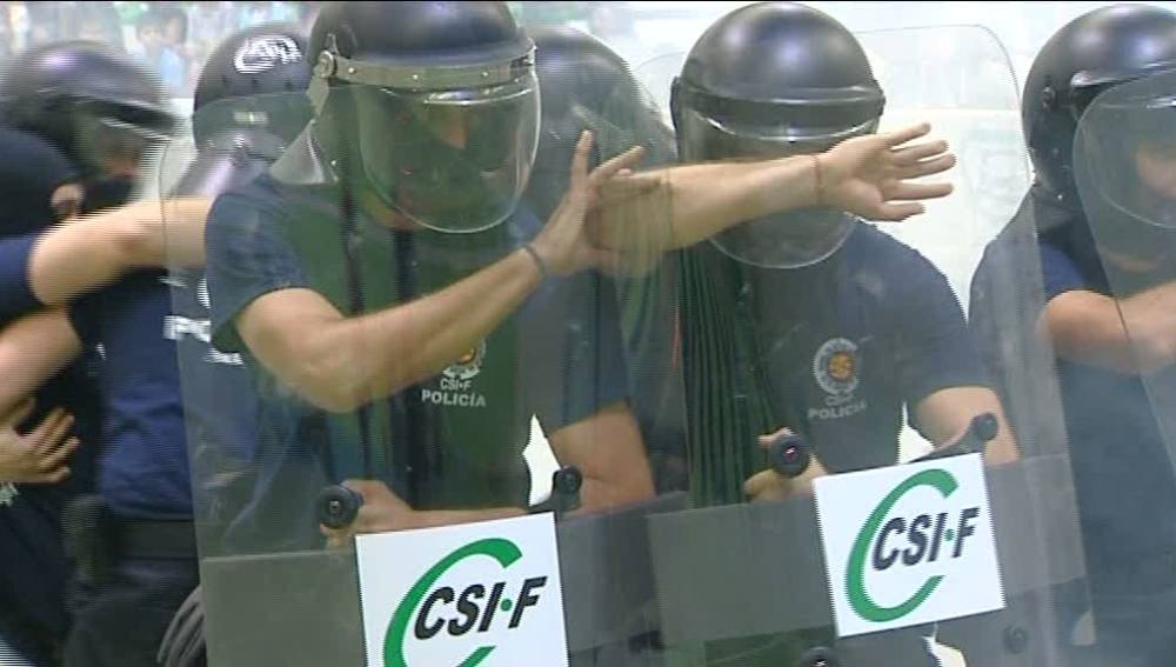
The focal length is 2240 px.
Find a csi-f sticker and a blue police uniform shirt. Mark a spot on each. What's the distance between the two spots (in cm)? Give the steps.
Csi-f sticker: at (908, 544), depth ≈ 278.2 cm
Blue police uniform shirt: at (425, 414), depth ≈ 274.2 cm
Offset in the image plane ≈ 61.8 cm
Depth offset = 278.2 - 274.2 = 4.0 cm
Straight-line distance = √(offset in the image plane² + depth offset²) = √(61.8² + 4.0²) = 61.9 cm
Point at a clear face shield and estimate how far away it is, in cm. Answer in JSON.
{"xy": [449, 149], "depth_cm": 276.4}
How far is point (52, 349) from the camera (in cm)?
292.3
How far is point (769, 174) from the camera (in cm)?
282.6
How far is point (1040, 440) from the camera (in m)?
2.922
